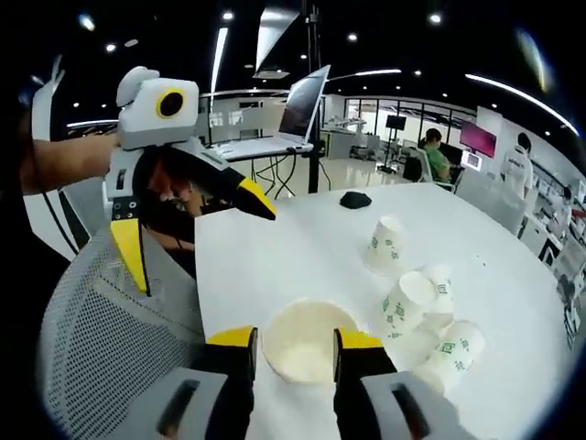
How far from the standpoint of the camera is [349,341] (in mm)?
87

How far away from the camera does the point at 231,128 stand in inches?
175.32

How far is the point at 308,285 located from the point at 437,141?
224.6 cm

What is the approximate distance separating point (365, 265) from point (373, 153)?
5003 mm

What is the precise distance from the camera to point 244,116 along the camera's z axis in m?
4.378

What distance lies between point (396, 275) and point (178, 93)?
39.4 centimetres

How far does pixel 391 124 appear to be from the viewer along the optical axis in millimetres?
3410

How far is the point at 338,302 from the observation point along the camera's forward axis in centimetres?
26.5

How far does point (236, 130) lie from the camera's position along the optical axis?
4496mm

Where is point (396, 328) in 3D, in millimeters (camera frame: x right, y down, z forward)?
(119, 106, 182)

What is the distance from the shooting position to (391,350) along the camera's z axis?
7.60 inches

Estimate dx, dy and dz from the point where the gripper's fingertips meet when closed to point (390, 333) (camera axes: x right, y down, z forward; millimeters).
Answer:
(105, 61, 63)

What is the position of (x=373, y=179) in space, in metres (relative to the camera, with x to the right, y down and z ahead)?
(1.507, -1.091, 3.354)

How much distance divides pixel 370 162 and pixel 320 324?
5318 millimetres

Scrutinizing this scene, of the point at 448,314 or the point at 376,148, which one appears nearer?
the point at 448,314

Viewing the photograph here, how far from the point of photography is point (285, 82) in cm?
433.5

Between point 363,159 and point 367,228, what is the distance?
4876 millimetres

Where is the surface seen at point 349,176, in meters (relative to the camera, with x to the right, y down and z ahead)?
(1.023, -1.110, 3.355)

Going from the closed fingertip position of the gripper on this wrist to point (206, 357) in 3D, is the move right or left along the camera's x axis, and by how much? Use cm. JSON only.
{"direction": "left", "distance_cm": 5.1}

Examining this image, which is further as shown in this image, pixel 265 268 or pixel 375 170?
pixel 375 170

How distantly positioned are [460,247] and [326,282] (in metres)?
0.410

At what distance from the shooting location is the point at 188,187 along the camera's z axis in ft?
0.637

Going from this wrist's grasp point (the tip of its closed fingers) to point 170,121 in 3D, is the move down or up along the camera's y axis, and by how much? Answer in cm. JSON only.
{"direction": "up", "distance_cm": 15.7}

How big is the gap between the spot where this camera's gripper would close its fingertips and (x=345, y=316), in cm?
3.7

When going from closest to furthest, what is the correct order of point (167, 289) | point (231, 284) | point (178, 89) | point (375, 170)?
point (178, 89), point (167, 289), point (231, 284), point (375, 170)

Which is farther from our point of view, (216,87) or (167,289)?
(216,87)

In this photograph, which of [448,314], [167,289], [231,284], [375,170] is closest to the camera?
[448,314]
